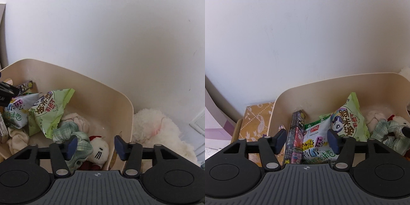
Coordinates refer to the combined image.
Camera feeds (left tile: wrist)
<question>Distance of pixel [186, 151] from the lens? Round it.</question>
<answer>15cm</answer>
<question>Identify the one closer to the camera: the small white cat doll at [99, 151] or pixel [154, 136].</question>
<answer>the small white cat doll at [99, 151]</answer>
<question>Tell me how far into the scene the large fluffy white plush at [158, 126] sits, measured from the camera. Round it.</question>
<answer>23cm</answer>
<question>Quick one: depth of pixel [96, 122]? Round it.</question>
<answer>27cm</answer>
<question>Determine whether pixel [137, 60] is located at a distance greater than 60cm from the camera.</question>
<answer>no</answer>
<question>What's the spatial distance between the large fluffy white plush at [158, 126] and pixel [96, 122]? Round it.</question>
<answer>14cm</answer>
